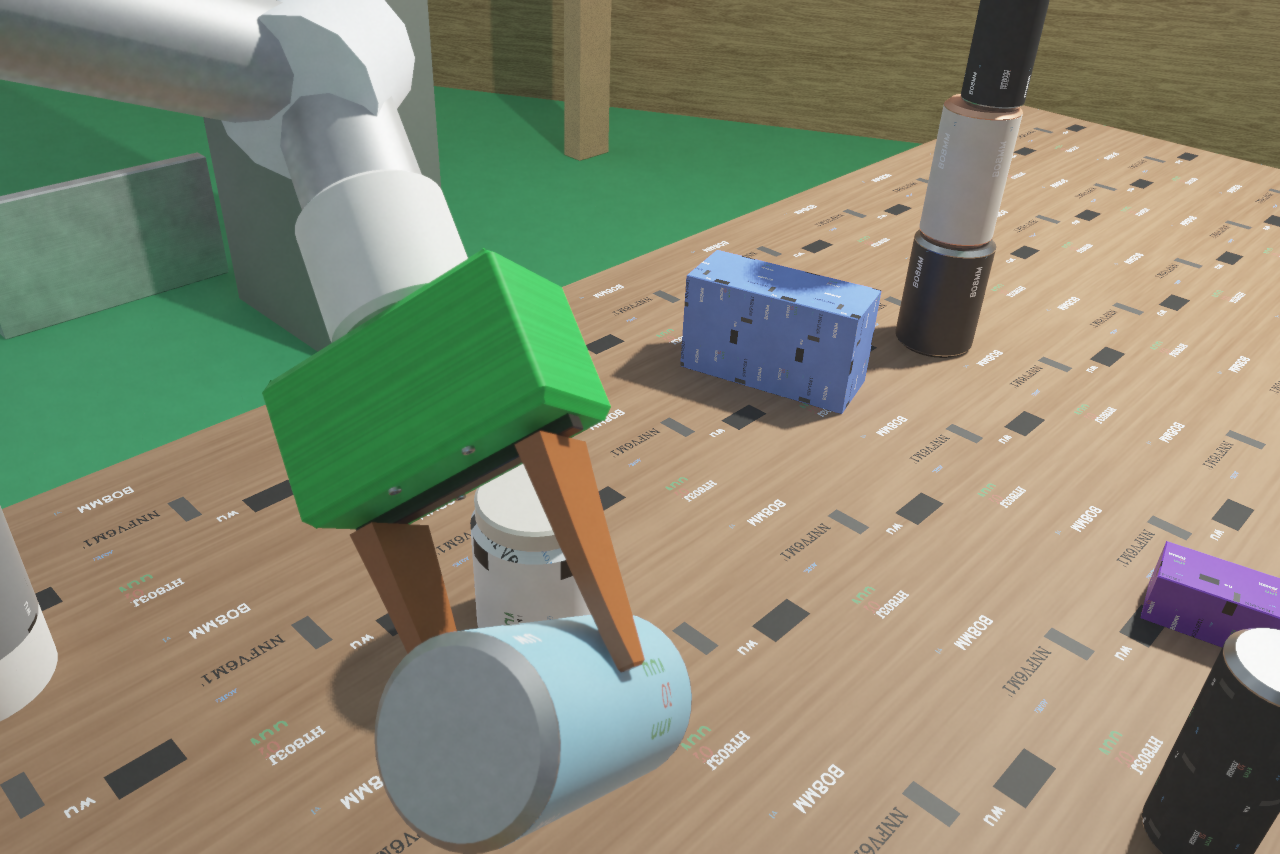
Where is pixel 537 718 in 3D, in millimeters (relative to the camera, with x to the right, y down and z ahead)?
(-30, 85, 300)

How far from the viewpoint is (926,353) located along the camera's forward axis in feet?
3.203

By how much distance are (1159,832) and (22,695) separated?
633 millimetres

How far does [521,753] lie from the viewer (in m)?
0.300

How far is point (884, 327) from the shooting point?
40.45 inches

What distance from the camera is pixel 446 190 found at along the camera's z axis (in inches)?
121.54

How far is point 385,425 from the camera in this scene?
372 mm

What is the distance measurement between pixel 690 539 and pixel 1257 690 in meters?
0.371

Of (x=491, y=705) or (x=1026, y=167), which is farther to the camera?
(x=1026, y=167)

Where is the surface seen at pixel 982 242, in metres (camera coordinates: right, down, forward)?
(0.308, -0.166, 0.921)

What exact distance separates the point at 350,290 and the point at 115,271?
228.3cm

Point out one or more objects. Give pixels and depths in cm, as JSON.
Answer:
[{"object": "can", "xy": [968, 174], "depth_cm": 88.4}]

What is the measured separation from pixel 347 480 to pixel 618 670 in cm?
12.1

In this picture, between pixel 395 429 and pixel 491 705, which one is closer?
pixel 491 705

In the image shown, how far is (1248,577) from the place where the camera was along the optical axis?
26.41 inches

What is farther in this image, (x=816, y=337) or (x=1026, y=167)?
(x=1026, y=167)

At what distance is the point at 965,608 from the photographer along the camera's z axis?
27.25 inches

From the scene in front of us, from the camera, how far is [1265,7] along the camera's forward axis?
3147 millimetres
